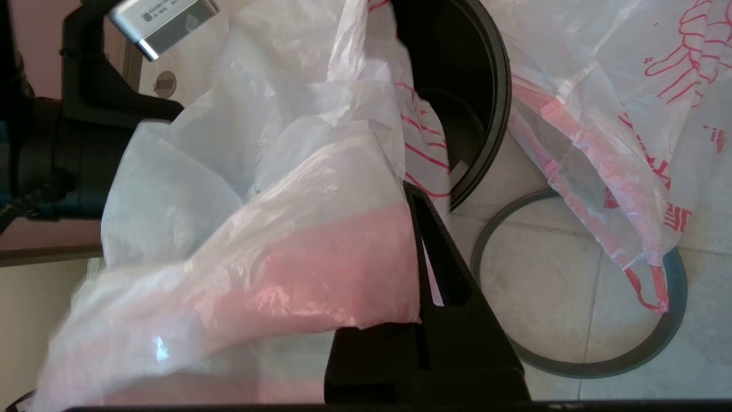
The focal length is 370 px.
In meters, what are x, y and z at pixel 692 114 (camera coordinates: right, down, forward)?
(0.315, -0.090, 0.355)

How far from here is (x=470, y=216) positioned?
0.547 metres

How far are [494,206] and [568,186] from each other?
112 mm

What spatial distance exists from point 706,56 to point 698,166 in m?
0.107

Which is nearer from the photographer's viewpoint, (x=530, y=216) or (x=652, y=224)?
(x=652, y=224)

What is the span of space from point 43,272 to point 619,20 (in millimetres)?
1150

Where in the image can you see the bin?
(485,74)

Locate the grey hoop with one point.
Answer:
(572,368)

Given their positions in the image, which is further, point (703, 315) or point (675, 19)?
point (703, 315)

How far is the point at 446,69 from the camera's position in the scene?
464 mm

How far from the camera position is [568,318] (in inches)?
19.86

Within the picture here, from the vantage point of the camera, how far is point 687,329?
455mm

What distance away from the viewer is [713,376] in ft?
1.468

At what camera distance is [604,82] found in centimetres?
35.6

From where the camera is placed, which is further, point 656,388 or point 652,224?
point 656,388

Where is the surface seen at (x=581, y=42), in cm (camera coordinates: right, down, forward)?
(24.6, -19.0, 42.2)

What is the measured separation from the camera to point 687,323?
0.454 m

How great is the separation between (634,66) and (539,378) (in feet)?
1.352

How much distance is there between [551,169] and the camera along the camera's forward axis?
0.461m
